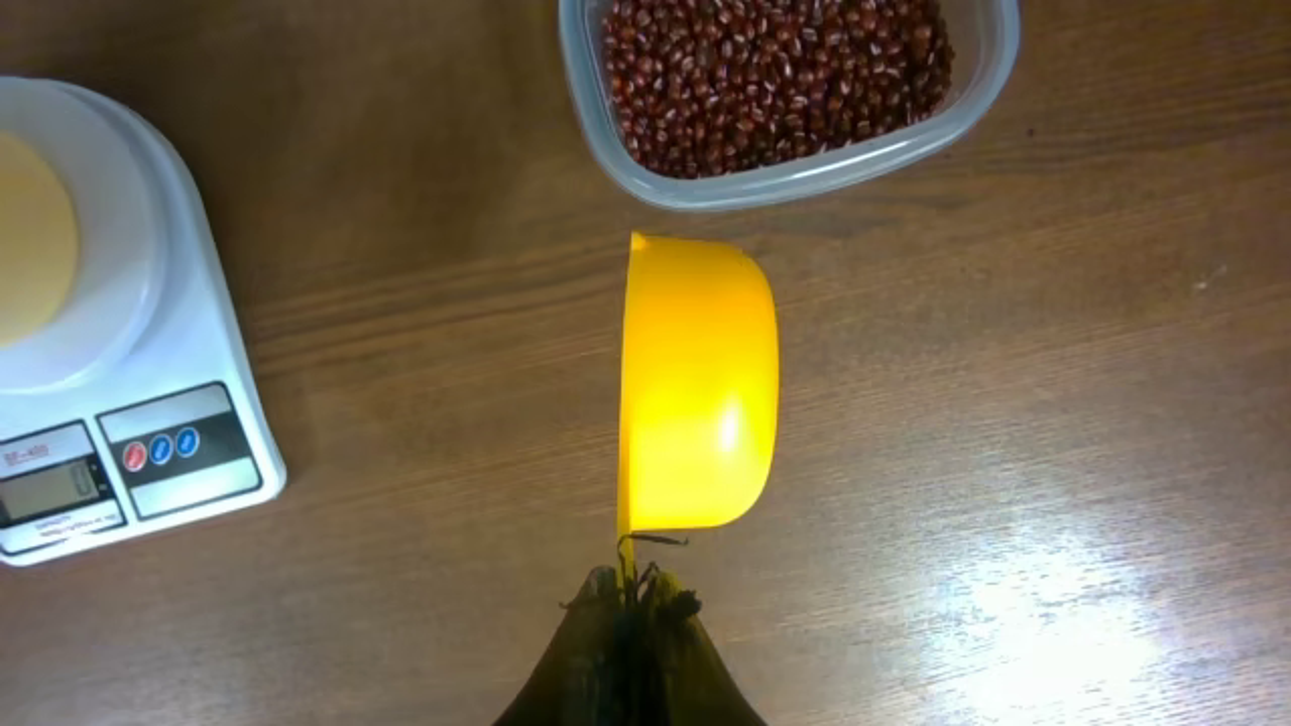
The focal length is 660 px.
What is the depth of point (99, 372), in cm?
30.4
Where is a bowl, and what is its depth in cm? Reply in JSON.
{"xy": [912, 144], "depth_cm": 23.6}
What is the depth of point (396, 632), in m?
0.331
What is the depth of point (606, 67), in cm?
26.7
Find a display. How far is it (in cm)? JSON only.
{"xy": [55, 487], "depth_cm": 31.9}
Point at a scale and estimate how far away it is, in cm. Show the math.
Location: (142, 454)
Endpoints: (143, 119), (143, 533)
Size in the image = 533 - 119 = 414 px
Actual size ~ 20.1 cm
Distance from the camera = focal length * actual size / size in the image = 660 * 20.1 / 414 = 32.0 cm
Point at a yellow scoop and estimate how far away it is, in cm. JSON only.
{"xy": [719, 424], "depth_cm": 9.6}
